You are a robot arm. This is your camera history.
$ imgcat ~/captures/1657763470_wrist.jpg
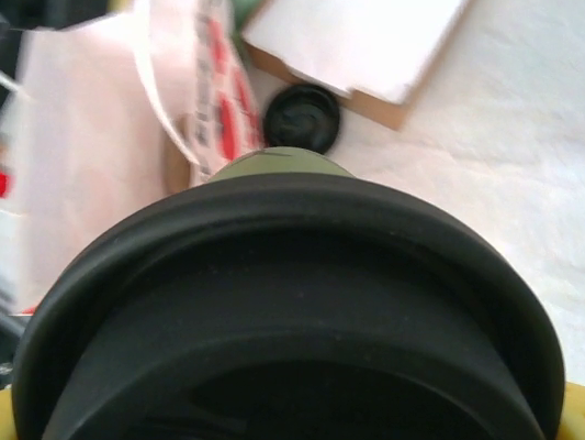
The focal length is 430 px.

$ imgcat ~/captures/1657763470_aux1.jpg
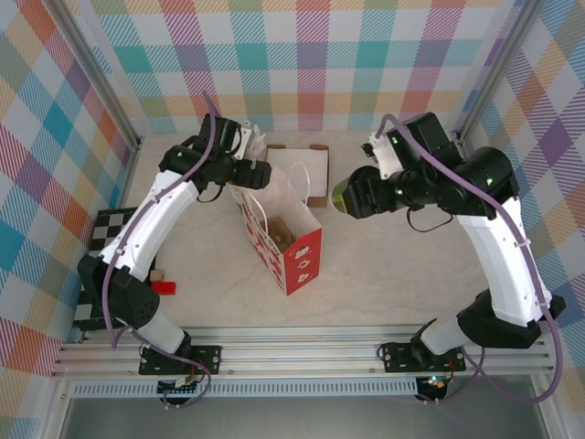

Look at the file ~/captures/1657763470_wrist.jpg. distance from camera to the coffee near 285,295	2 in
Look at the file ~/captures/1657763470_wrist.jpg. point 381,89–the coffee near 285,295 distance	18 in
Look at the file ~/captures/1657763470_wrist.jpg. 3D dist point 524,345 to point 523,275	17 in
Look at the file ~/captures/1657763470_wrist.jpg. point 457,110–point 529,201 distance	5 in
